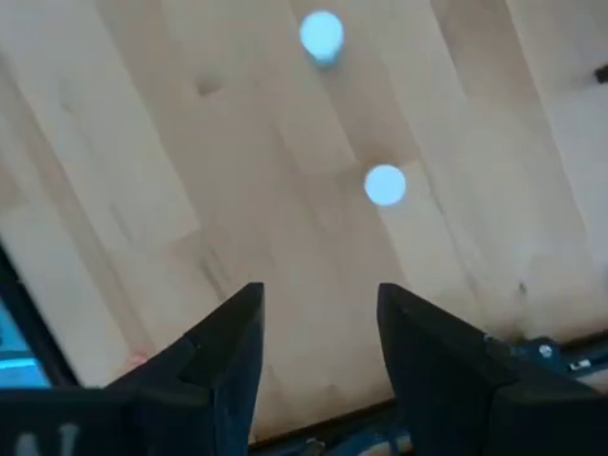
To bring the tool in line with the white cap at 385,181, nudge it right.
